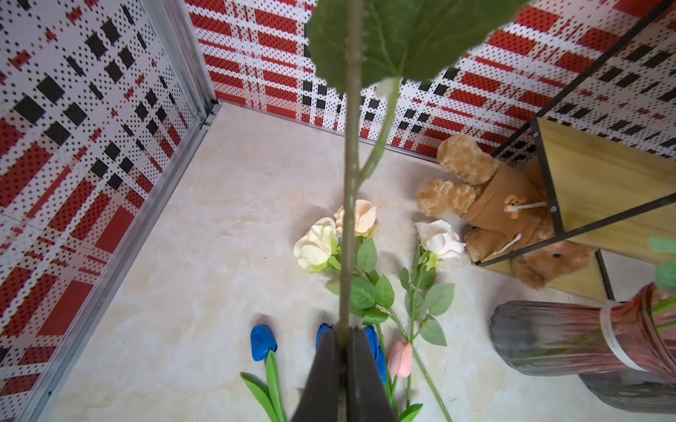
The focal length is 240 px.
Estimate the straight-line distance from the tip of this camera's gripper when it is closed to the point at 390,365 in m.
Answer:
0.301

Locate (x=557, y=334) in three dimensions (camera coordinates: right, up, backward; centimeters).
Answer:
(28.3, -15.5, -31.1)

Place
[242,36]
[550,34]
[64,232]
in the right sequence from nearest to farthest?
[64,232] < [550,34] < [242,36]

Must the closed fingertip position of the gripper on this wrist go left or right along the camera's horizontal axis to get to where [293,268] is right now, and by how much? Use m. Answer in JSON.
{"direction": "left", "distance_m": 0.080}

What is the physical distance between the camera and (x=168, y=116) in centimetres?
45.7

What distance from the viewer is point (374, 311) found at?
1.182 ft

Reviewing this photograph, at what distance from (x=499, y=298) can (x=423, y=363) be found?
0.190 m

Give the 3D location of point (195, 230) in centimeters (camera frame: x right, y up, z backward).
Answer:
(-24.2, -3.5, -39.4)

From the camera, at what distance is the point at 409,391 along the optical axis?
0.346 metres

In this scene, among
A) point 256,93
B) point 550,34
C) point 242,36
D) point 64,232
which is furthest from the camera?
point 256,93

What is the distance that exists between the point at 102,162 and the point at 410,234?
50.6 centimetres

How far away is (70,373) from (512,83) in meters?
0.763

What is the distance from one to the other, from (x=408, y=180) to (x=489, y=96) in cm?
20.3

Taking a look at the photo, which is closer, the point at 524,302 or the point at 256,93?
the point at 524,302

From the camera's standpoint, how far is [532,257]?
16.31 inches

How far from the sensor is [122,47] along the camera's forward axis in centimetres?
33.6

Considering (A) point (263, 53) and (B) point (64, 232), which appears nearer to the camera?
(B) point (64, 232)

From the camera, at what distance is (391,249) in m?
0.439

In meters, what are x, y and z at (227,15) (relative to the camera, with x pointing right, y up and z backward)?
(-0.188, 0.298, -0.391)

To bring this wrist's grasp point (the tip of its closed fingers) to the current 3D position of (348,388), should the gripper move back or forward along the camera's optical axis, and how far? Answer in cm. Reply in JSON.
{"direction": "back", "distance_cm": 2.1}

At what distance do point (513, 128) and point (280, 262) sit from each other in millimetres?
527

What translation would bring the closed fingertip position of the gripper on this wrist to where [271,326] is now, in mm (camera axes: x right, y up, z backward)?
(-105, -115, -260)

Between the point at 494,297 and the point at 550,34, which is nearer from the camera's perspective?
the point at 550,34

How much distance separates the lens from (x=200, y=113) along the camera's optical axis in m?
0.519

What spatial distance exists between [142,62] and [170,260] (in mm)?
296

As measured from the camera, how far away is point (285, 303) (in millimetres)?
372

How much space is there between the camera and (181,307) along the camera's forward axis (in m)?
0.346
